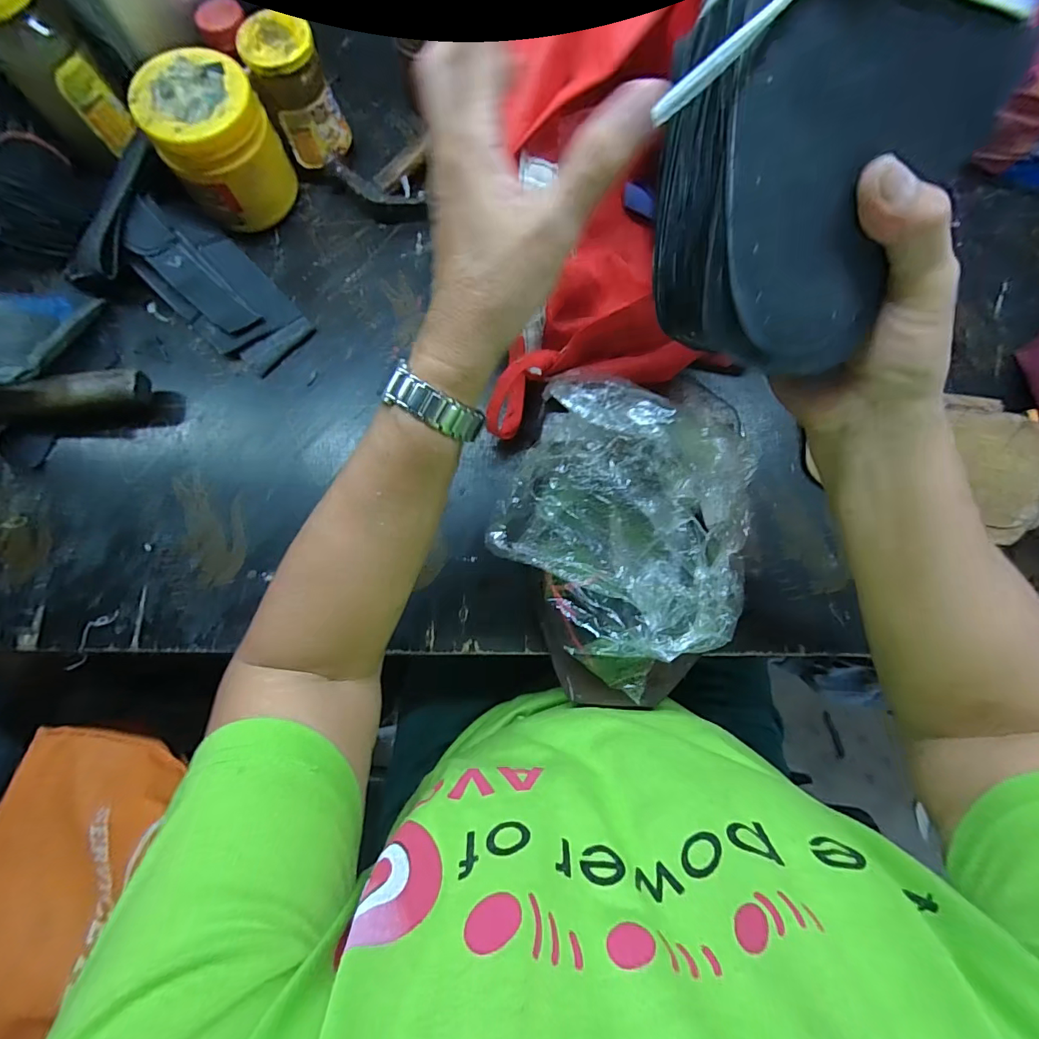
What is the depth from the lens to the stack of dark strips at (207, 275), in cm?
42.6
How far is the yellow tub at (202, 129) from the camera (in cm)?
41.7
